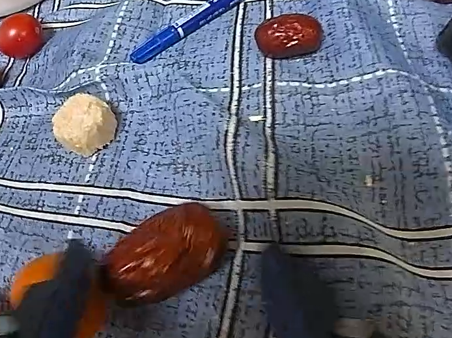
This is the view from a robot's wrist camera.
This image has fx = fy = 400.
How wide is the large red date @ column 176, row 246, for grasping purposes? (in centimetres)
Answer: Approximately 2.5 centimetres.
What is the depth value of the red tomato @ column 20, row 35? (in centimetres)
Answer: The red tomato @ column 20, row 35 sits about 22.8 centimetres away.
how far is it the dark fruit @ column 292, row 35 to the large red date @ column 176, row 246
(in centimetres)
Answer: It comes to 10.9 centimetres.
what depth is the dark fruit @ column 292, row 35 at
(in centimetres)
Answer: Its depth is about 17.0 centimetres.
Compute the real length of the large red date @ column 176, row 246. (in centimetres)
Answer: I'd say 4.1 centimetres.
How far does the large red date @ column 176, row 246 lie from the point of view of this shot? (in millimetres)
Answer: Looks like 120 millimetres.
